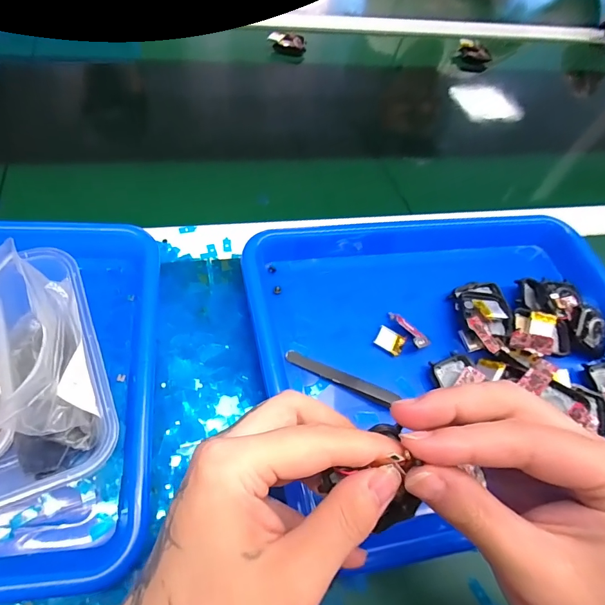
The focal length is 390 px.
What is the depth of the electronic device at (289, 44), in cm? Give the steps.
Opposite edges: (267, 39), (306, 45)
Physical size ≈ 5.8 cm
Apparent size = √((306 - 267)² + (45 - 39)²) = 39 px
Depth = focal length × physical size / apparent size = 390 × 5.8 / 39 = 58.0 cm
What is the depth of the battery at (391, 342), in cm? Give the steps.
Opposite edges: (377, 334), (402, 348)
Physical size ≈ 2.4 cm
Apparent size = √((402 - 377)² + (348 - 334)²) = 29 px
Depth = focal length × physical size / apparent size = 390 × 2.4 / 29 = 32.3 cm
